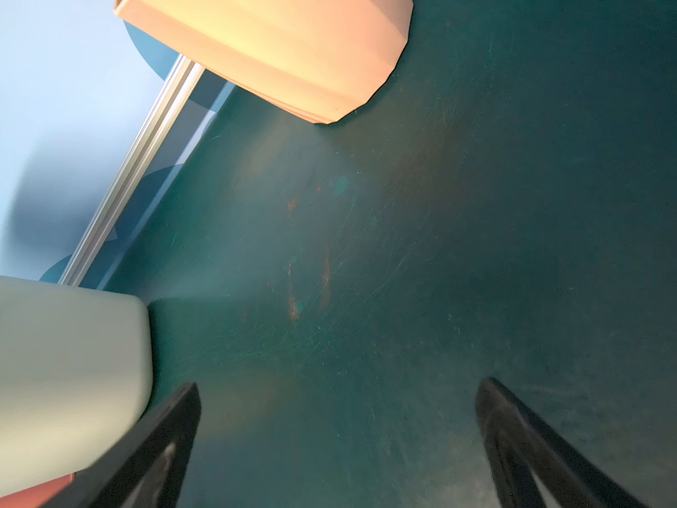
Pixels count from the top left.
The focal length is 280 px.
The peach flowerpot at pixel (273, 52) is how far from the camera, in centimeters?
19.6

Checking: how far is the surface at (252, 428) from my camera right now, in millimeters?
288

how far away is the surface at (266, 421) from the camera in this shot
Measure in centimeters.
27.8

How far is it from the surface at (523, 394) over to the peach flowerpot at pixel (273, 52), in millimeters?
256

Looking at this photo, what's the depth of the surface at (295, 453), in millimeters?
250

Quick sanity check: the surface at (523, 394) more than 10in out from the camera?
no

